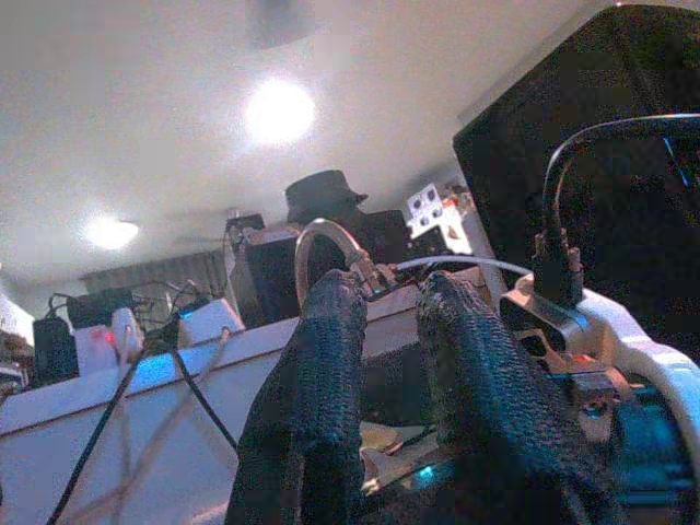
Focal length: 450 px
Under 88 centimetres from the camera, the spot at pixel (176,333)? yes
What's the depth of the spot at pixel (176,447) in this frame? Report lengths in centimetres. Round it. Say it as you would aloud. fifty-one centimetres
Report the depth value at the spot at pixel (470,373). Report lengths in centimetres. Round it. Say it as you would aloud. seven centimetres
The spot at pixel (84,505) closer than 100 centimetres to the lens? yes
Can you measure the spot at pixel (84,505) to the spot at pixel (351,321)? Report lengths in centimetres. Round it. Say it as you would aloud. fifty-three centimetres
